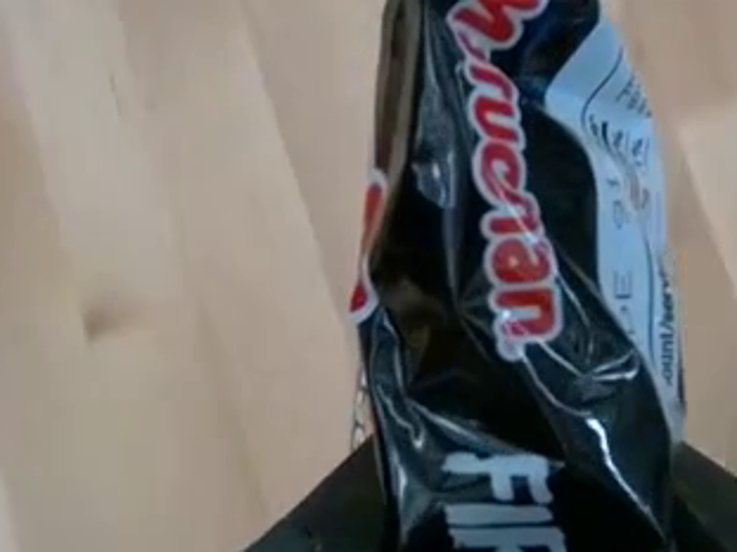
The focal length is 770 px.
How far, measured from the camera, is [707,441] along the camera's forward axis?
262mm

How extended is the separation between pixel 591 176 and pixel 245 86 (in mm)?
245

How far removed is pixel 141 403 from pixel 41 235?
0.08 meters

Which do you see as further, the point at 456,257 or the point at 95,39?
the point at 95,39

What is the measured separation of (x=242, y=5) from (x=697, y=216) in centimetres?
19.2

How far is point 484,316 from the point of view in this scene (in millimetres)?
75

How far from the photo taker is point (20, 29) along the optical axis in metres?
0.33

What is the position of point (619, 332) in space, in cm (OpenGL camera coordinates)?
(2.5, -0.6, -7.6)

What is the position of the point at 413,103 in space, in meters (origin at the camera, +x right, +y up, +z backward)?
(0.005, 0.019, -0.086)

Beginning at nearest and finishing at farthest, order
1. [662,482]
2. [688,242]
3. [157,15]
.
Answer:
[662,482] → [688,242] → [157,15]

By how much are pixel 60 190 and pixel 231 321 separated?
0.284 feet

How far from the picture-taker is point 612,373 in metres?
0.07

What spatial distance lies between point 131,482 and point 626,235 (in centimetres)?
24.8

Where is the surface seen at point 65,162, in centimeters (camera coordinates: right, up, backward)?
(-11.8, 4.4, -31.3)

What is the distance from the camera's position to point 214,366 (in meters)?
0.29

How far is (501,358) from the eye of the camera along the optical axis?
0.242 feet

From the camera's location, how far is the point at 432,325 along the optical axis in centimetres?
7.7

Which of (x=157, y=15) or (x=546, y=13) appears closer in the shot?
(x=546, y=13)

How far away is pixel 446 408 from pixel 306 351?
215 millimetres

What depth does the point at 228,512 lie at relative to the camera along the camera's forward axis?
0.915 feet

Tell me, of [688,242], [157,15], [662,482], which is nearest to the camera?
[662,482]

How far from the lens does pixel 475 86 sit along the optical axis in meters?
0.09

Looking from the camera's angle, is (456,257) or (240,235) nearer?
(456,257)
